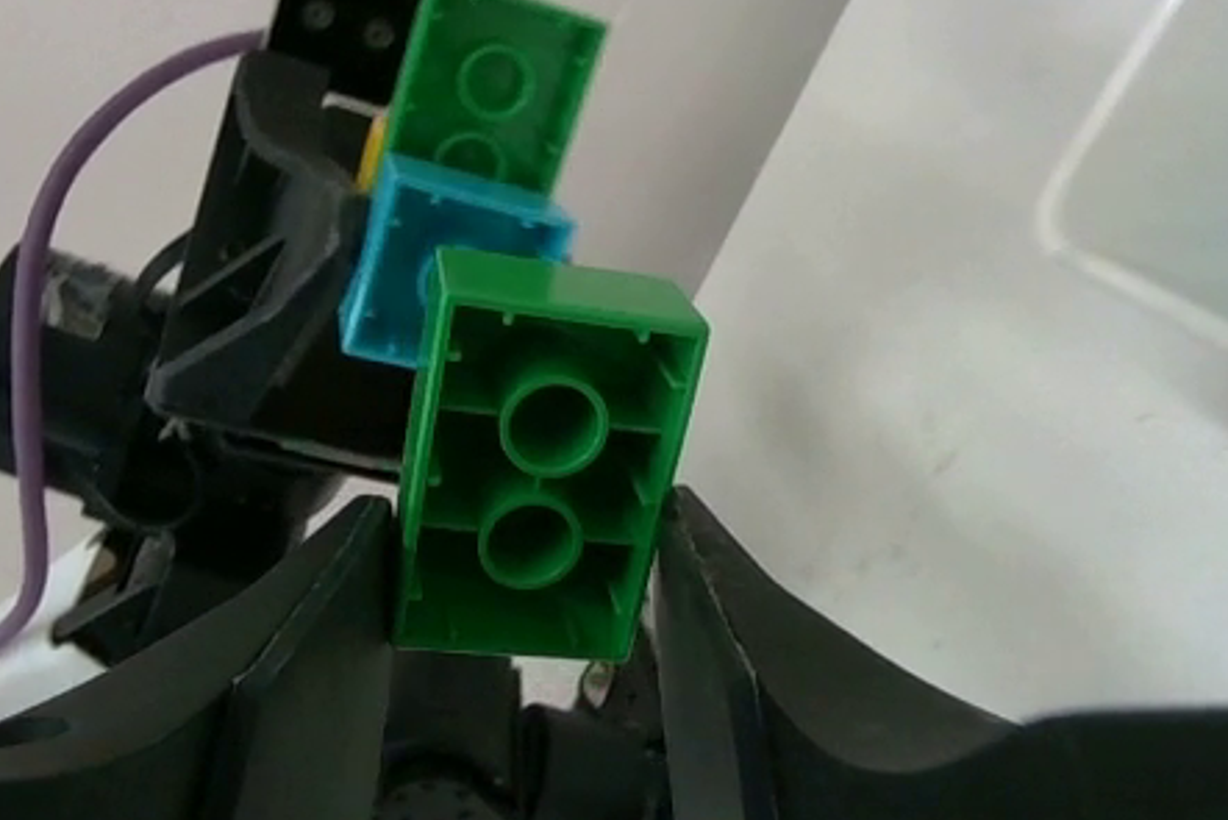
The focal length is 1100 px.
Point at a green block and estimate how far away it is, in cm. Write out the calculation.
Pixel: (557, 368)
Endpoints: (408, 442), (671, 485)
Apparent span = √((671 − 408)² + (485 − 442)²) = 266 px
Real span ≈ 3.1 cm
Distance = focal length × real span / apparent span = 1100 × 3.1 / 266 = 12.8 cm
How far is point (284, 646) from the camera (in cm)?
9.2
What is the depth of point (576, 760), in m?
0.455
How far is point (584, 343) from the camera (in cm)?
13.1
